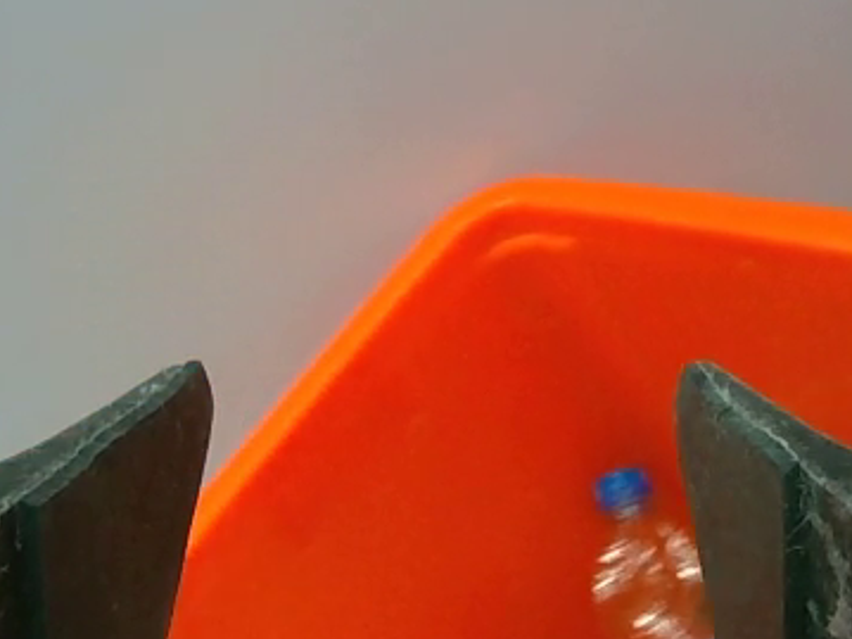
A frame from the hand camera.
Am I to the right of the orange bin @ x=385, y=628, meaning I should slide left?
Yes
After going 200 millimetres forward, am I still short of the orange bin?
No
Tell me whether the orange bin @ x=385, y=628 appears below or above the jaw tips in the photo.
Below
